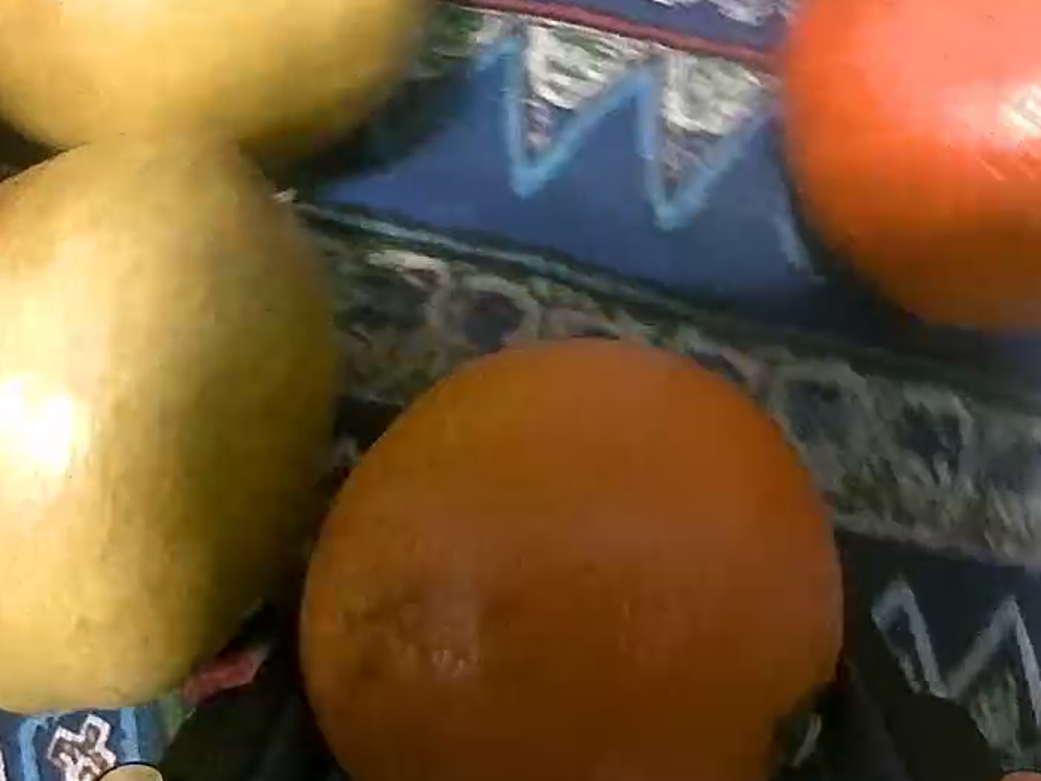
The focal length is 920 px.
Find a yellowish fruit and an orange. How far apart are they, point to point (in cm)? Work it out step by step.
Yellowish fruit: at (102, 368), depth ≈ 8.5 cm
Orange: at (574, 590), depth ≈ 8.0 cm
Difference across the image ≈ 5.2 cm
Depth difference = 8.5 - 8.0 = 0.5 cm
Straight-line distance = sqrt(difference across the image^2 + depth difference^2) = sqrt(5.2^2 + 0.5^2) = 5.2 cm
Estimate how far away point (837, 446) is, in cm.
14.0
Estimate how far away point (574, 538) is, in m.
0.082
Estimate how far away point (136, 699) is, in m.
0.101
